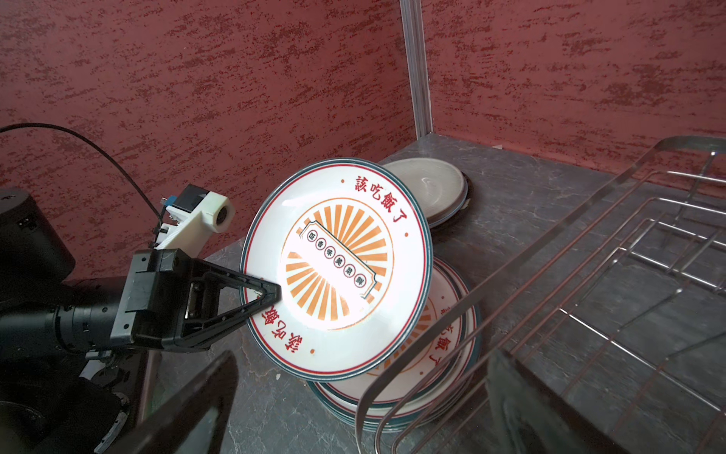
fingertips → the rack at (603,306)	30.5 centimetres.
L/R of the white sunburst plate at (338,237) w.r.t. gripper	Left.
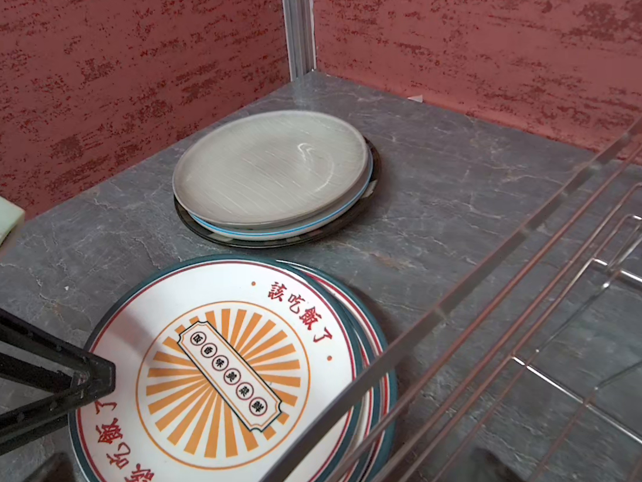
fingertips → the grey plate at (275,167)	36.9 centimetres.
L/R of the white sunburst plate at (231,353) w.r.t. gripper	Left.
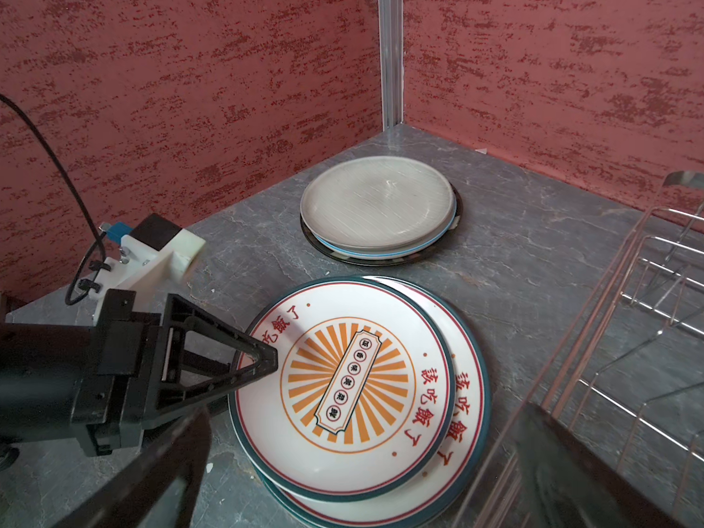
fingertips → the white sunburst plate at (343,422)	17.0 centimetres.
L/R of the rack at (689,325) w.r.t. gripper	Right.
